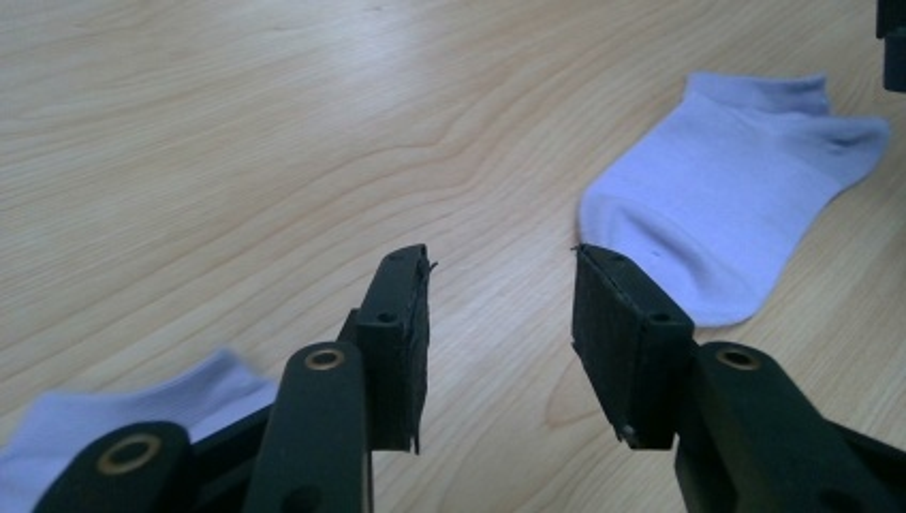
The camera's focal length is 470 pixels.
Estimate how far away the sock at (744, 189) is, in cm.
21.0
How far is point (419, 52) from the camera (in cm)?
24.1
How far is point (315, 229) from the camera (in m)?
0.18
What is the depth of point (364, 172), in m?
0.20
